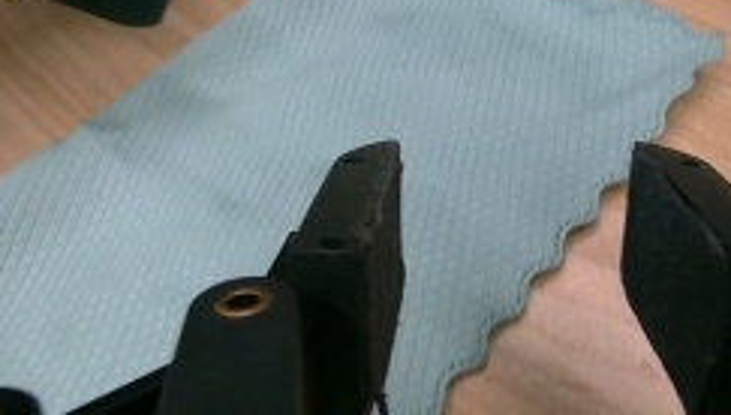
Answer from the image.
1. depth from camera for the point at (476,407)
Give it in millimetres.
132 mm.
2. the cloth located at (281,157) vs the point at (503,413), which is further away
The cloth located at (281,157).
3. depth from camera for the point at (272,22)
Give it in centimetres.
20.6 cm.
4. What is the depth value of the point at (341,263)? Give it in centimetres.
7.4 cm.
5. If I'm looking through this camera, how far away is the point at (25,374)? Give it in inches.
6.3 in.
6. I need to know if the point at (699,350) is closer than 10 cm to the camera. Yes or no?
Yes.
